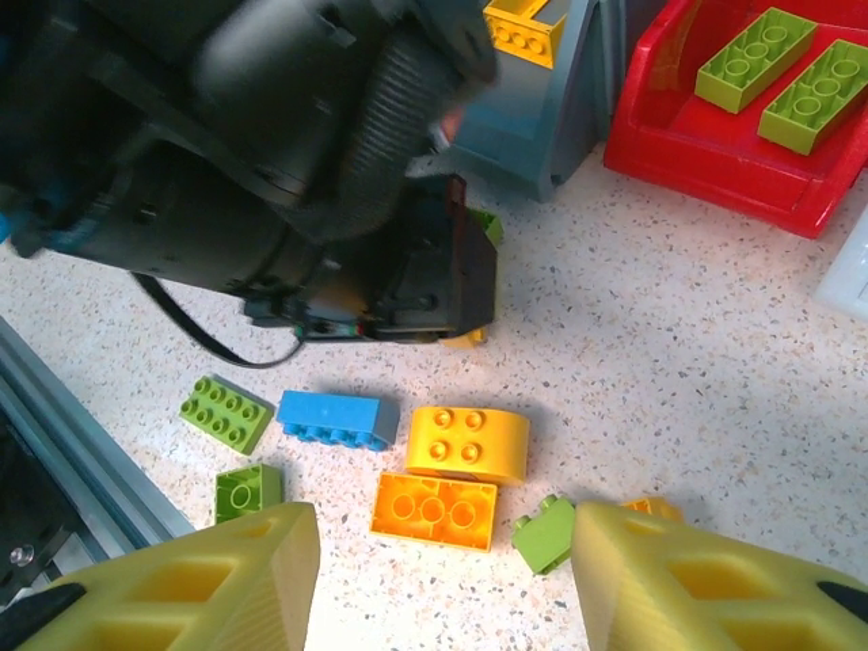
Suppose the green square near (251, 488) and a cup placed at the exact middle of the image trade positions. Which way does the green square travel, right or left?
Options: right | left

right

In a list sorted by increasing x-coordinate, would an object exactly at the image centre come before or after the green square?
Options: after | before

after

